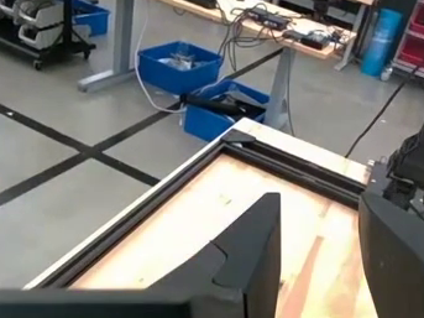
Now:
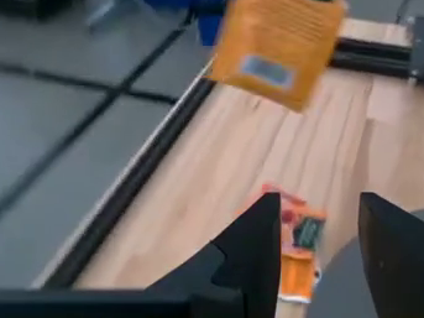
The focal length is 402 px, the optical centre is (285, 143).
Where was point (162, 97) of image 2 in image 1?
[131, 168]
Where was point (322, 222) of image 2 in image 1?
hidden
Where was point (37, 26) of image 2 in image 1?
[33, 73]
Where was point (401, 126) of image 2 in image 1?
[344, 249]
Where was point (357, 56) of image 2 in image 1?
[321, 181]
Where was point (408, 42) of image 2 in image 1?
[365, 180]
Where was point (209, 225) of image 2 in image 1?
hidden
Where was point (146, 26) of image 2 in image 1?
[135, 100]
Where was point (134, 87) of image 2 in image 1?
[105, 152]
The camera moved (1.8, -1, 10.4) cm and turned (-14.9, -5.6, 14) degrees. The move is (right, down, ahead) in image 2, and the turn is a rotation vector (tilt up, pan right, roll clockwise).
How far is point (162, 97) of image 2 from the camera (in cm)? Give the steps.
Same point in image 1: (131, 168)
Lens distortion: small
Without the rotation = (131, 168) rotated by (14.9, 5.6, -14) degrees = (171, 96)
Disparity in x = 171 - 162 = 9 px, too small to triangulate
Depth by eye ~ 203.0 cm
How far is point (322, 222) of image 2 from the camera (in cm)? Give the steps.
Same point in image 1: hidden, so can't triangulate
Depth by eye ~ 45.0 cm
